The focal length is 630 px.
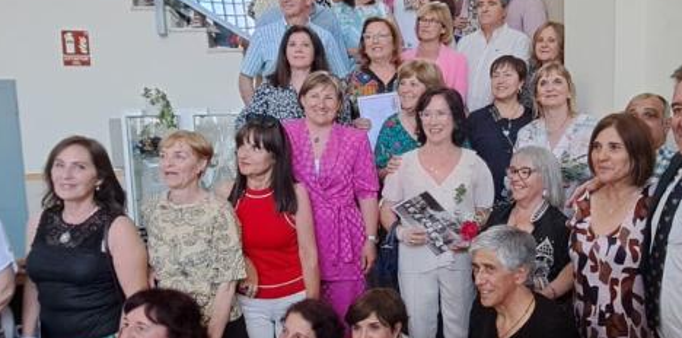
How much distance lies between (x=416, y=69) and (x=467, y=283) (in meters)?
1.13

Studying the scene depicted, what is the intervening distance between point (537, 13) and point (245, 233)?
301cm

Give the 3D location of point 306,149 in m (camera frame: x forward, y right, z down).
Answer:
(3.03, -0.15, -0.09)

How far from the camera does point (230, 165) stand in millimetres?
4704

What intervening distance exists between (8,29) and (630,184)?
602 cm

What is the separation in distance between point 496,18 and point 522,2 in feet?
2.72

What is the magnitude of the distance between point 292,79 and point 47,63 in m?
3.82

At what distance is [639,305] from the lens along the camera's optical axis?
2009 mm

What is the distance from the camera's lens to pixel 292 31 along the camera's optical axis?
3.48 meters

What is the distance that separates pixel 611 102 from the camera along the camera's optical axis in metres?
3.57

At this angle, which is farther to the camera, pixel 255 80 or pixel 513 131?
pixel 255 80

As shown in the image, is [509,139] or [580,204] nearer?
[580,204]

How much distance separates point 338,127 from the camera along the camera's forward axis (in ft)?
10.1

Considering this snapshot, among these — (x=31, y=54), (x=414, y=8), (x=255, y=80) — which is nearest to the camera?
(x=255, y=80)

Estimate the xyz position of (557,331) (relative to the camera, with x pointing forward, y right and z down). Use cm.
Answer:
(210, 76, 57)

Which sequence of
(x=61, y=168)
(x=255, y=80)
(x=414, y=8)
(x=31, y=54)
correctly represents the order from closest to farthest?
(x=61, y=168) → (x=255, y=80) → (x=414, y=8) → (x=31, y=54)

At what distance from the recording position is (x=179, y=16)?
6.47 meters

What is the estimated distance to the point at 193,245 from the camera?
106 inches

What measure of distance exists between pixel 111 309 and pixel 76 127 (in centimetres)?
429

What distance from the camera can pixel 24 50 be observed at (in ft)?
21.0

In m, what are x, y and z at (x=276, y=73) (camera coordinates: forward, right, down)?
(3.55, -0.33, -0.52)

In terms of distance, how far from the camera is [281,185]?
2.84 meters

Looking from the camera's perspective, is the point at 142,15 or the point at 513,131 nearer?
the point at 513,131
